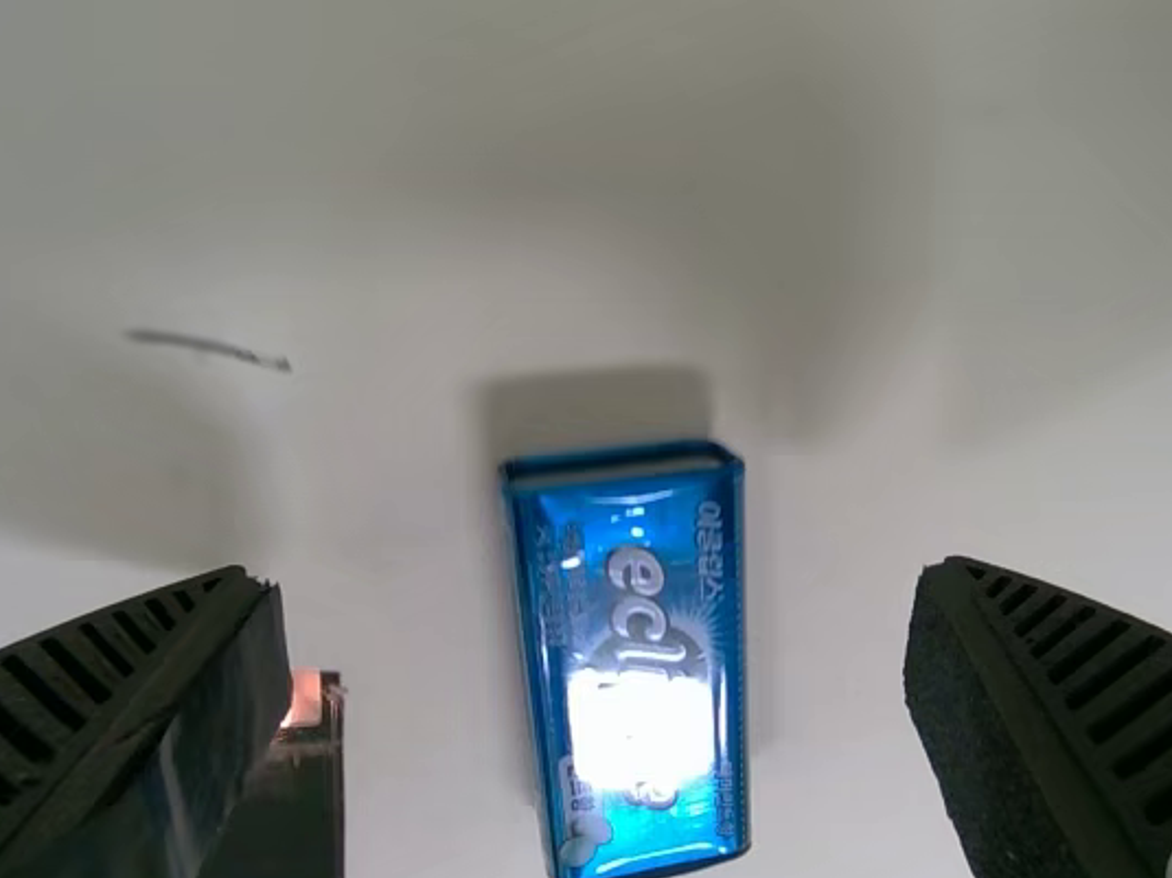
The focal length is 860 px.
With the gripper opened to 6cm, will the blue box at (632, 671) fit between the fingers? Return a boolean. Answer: true
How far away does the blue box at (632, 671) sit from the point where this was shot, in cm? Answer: 14.8cm
